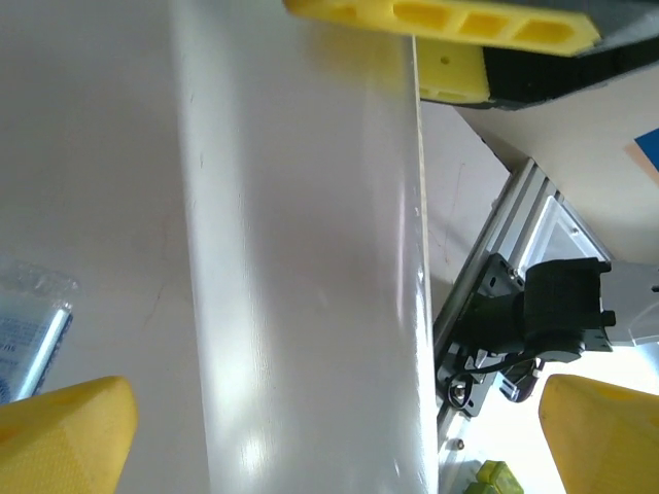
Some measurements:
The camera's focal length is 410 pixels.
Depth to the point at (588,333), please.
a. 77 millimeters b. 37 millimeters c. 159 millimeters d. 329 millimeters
d
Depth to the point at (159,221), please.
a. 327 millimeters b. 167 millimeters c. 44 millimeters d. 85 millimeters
a
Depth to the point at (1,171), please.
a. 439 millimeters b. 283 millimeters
b
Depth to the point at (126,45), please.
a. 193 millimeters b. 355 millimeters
b
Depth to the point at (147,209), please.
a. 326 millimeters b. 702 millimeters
a
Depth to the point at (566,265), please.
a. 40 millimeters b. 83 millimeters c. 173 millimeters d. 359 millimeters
d
